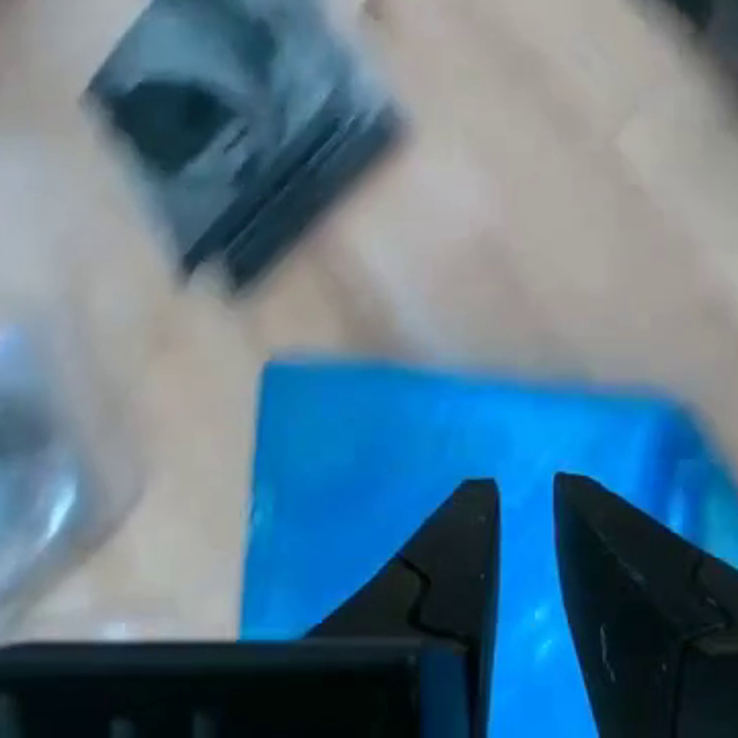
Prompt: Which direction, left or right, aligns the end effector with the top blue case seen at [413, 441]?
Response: Left

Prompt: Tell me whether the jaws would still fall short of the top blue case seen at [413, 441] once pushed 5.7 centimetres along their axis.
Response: Yes

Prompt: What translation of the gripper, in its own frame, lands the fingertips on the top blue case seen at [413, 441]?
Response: 2.9 centimetres to the left, then 5.9 centimetres down, then 14.3 centimetres forward

